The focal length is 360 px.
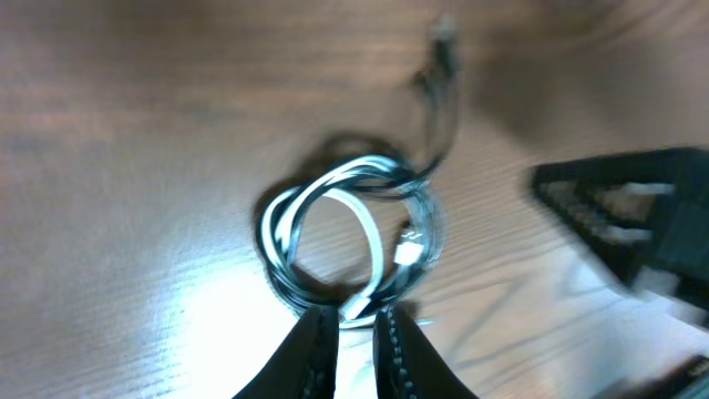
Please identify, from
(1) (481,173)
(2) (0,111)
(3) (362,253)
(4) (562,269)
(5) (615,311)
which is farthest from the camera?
(5) (615,311)

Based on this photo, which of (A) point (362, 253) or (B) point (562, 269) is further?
(B) point (562, 269)

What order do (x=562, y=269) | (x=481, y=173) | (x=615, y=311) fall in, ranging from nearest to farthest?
(x=481, y=173) → (x=562, y=269) → (x=615, y=311)

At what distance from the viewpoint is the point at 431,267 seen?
0.28 metres

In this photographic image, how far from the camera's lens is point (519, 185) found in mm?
306

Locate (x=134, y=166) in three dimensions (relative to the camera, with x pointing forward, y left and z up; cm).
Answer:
(19.9, 12.4, 1.9)

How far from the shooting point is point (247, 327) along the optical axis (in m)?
0.23

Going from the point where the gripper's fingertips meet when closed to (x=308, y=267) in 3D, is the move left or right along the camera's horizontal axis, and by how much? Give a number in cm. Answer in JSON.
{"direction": "left", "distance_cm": 3.2}

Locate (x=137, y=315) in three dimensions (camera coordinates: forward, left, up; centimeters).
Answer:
(20.8, 12.8, -6.7)

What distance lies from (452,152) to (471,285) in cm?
11.2

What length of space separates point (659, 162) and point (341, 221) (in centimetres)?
17.3

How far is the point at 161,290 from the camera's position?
211mm

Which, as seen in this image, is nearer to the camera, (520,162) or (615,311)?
(520,162)

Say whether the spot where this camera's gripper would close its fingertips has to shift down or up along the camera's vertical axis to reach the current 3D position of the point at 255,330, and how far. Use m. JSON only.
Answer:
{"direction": "down", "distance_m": 0.052}

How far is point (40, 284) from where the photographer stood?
0.620ft

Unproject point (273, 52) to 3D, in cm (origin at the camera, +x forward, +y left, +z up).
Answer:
(22.0, 5.1, 9.0)

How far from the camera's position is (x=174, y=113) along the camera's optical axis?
0.20 meters

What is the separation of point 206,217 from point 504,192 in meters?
0.23

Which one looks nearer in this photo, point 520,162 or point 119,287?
point 119,287

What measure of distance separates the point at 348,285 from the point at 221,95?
0.15 meters

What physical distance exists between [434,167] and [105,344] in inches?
9.41

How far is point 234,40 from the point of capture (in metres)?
0.21

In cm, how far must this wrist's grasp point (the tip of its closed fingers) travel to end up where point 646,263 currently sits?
13.7

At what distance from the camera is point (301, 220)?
23.5 cm

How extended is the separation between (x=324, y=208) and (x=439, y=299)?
12.3cm

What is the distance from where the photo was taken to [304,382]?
6.6 centimetres

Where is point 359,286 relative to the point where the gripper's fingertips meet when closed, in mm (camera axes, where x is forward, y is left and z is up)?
(165, -3, -28)
